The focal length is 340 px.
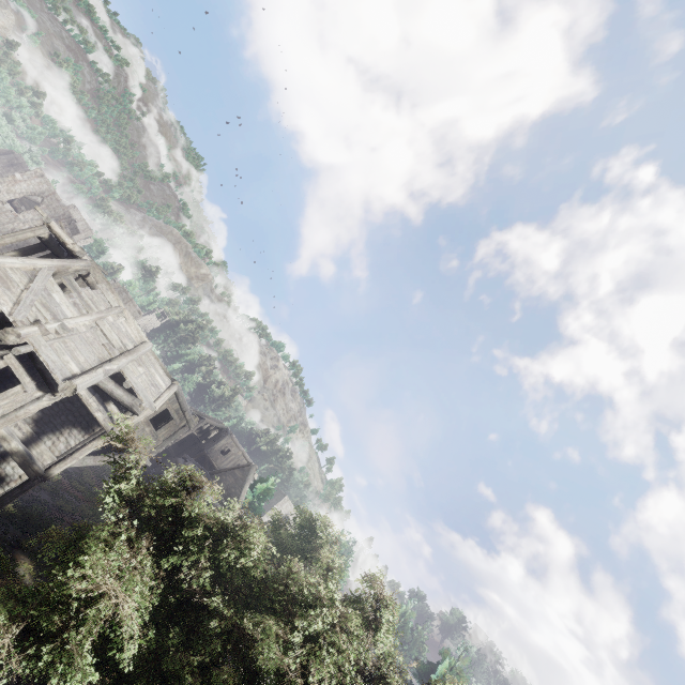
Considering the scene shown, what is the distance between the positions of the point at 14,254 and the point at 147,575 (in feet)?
58.9

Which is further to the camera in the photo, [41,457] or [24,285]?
[41,457]

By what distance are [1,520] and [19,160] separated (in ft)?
281

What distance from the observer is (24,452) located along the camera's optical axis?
13047 millimetres

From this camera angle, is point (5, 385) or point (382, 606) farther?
point (5, 385)

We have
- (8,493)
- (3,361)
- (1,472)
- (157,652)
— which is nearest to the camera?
(157,652)

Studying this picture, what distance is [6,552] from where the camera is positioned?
549 inches

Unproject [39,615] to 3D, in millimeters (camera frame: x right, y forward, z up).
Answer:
(-5520, 6230, -4975)

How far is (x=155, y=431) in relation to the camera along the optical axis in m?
17.4

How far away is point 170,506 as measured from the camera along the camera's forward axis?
834cm

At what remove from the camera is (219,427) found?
3791 centimetres

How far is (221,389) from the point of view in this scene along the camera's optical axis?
79.8 meters

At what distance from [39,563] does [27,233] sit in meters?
14.2

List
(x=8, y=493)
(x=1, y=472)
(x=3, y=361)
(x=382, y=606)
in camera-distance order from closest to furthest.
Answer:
(x=382, y=606)
(x=3, y=361)
(x=8, y=493)
(x=1, y=472)

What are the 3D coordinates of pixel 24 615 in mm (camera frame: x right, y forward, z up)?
(-5589, 6012, -4800)

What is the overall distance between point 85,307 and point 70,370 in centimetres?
365

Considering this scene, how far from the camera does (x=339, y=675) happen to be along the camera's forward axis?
7309mm

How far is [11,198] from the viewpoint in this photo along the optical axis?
37.7 metres

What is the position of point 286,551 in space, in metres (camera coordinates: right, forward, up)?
(-2.74, 16.70, -10.20)

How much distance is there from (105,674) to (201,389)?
76.6 metres

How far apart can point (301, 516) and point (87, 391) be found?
1128 centimetres

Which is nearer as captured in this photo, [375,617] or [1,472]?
[375,617]

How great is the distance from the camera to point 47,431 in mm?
15180
